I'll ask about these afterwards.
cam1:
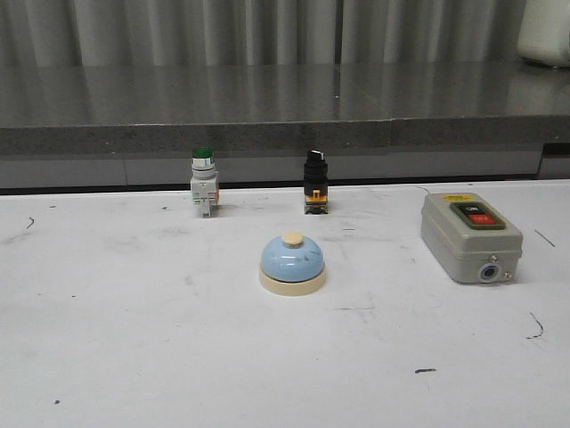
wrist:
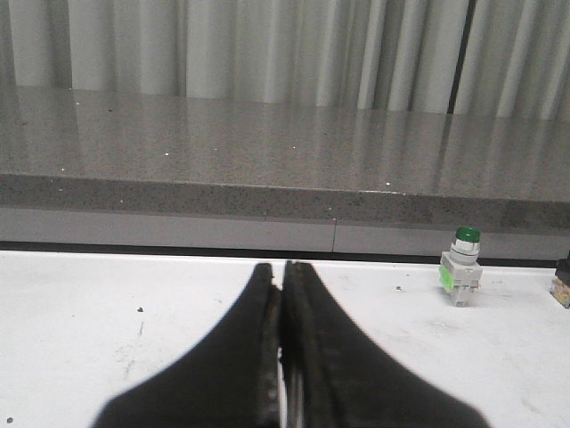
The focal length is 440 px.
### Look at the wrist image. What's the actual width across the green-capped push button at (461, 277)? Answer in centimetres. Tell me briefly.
About 4.1 centimeters across.

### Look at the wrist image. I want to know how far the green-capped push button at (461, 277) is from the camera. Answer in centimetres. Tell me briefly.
Approximately 45.7 centimeters.

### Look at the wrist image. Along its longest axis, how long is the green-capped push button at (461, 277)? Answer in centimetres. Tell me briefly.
close to 8.5 centimeters

